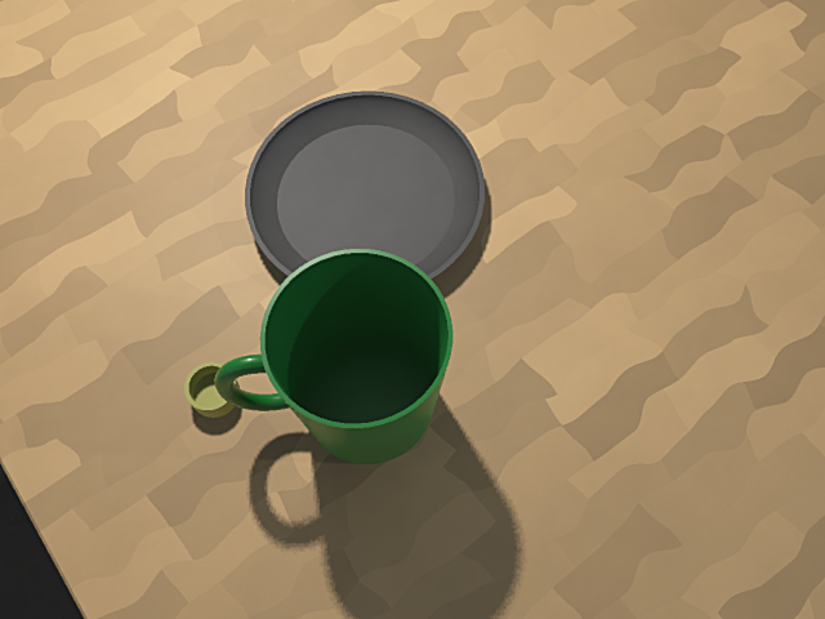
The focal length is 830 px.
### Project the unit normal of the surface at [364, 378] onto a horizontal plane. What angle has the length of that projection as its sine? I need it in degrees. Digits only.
0

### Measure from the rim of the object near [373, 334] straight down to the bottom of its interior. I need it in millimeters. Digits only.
102

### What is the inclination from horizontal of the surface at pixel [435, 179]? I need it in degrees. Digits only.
0

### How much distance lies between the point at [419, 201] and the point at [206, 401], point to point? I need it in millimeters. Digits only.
192

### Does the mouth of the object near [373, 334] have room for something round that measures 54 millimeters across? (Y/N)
Y

